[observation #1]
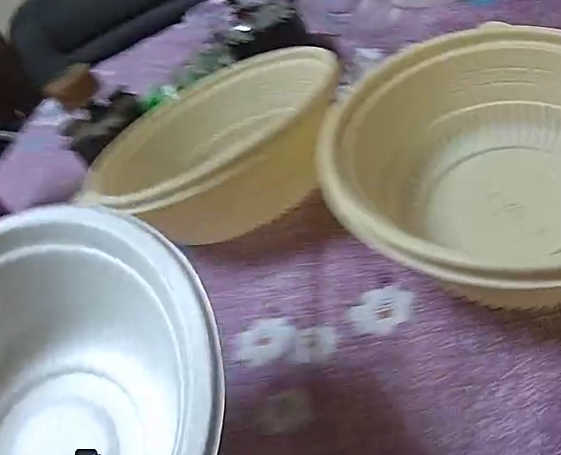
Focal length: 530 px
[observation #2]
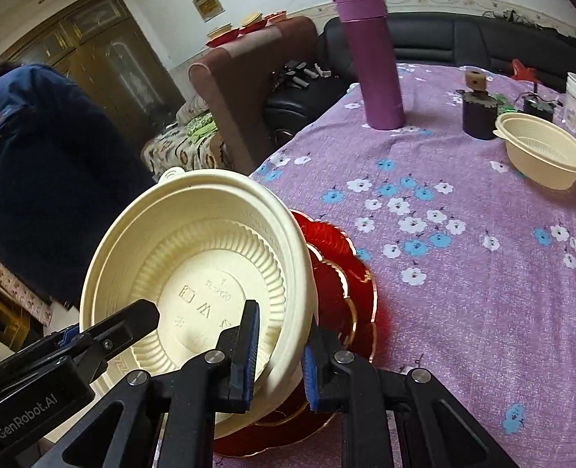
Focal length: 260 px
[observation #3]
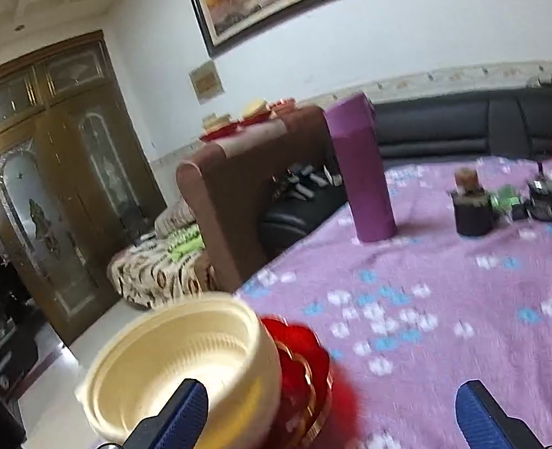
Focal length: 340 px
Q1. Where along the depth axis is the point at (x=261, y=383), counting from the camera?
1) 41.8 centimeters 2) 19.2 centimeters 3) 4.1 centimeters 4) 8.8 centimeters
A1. 2) 19.2 centimeters

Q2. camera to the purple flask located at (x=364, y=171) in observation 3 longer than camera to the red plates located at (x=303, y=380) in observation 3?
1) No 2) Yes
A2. 2) Yes

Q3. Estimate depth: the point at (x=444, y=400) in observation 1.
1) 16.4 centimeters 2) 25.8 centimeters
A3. 1) 16.4 centimeters

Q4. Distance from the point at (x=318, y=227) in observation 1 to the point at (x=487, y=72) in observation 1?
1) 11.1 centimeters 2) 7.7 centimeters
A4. 1) 11.1 centimeters

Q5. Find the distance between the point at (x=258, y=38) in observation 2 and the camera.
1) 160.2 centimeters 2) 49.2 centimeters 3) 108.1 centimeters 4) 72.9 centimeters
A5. 3) 108.1 centimeters

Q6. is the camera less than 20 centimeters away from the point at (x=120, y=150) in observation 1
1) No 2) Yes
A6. 1) No

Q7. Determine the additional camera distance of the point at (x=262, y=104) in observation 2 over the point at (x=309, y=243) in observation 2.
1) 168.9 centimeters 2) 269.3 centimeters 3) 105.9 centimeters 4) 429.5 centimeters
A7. 3) 105.9 centimeters

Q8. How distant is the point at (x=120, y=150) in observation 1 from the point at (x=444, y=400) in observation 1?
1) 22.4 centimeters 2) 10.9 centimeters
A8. 1) 22.4 centimeters

